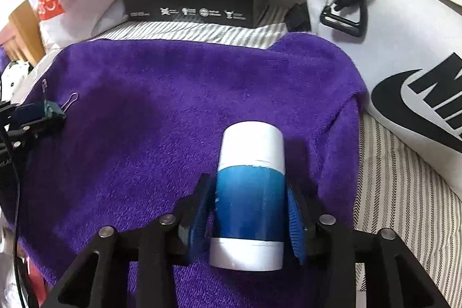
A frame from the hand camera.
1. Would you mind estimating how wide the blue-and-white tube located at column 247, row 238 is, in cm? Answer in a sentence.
A grasp on the blue-and-white tube located at column 247, row 238 requires a jaw opening of about 3.3 cm.
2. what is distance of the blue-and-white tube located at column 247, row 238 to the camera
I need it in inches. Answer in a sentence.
From the viewpoint of this photo, the blue-and-white tube located at column 247, row 238 is 3.1 in away.
